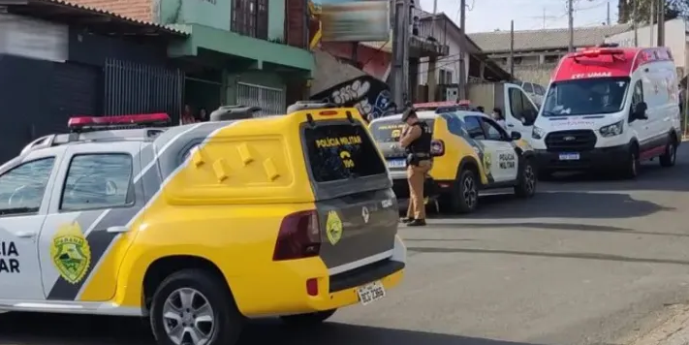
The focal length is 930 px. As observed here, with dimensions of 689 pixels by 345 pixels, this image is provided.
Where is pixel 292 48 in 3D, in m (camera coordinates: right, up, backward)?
(-1.38, 3.26, -24.67)

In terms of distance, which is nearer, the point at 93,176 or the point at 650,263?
the point at 93,176

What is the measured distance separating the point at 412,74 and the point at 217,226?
29058mm

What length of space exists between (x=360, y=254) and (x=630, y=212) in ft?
31.7

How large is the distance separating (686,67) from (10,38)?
40.9 metres

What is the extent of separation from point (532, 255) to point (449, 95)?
25799 millimetres

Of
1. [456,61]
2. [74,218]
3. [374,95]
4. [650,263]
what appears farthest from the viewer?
[456,61]

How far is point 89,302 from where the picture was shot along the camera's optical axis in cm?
714

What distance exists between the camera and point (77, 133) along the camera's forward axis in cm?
777

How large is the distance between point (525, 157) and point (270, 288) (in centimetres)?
1222

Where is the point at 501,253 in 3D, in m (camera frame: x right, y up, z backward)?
(1.98, -1.02, -11.92)

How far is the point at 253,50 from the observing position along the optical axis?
2301 cm

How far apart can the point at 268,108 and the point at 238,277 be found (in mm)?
19260

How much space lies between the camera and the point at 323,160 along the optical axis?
7.05m

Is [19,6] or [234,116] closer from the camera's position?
[234,116]

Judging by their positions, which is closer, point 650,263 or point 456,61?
point 650,263

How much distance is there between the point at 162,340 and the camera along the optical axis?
22.6 feet

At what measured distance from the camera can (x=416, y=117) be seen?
1499cm

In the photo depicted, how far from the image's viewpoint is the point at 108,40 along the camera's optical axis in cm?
1913

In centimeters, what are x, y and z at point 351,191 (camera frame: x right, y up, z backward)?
(5, -14, -714)

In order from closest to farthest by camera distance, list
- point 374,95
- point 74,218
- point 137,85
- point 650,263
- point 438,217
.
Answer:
point 74,218 < point 650,263 < point 438,217 < point 137,85 < point 374,95

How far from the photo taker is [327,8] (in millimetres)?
27146

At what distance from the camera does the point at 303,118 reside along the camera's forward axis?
699 cm
